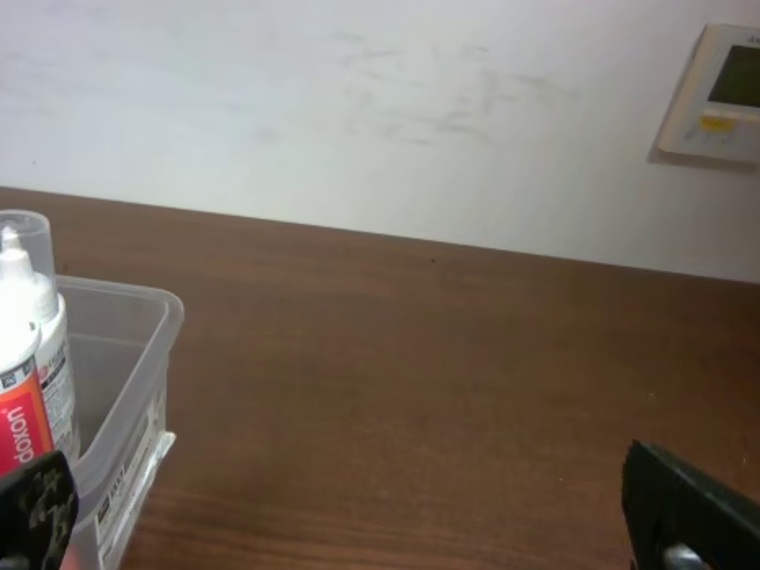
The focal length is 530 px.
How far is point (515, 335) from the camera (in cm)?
47.1
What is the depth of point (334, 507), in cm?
29.3
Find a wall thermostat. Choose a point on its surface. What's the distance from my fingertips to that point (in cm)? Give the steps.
Where the fingertips would meet: pixel (325, 482), depth ~ 9.5 cm
Wall thermostat: pixel (754, 85), depth ~ 51.5 cm
Forward = object depth - fingertip depth = 51.5 - 9.5 = 42.0 cm
Right of the fingertips ~ 42.0 cm
Down from the fingertips ~ -23.3 cm
Distance = sqrt(forward**2 + right**2 + down**2) = sqrt(42.0**2 + 42.0**2 + (-23.3)**2) = 63.8 cm
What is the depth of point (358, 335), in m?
0.441
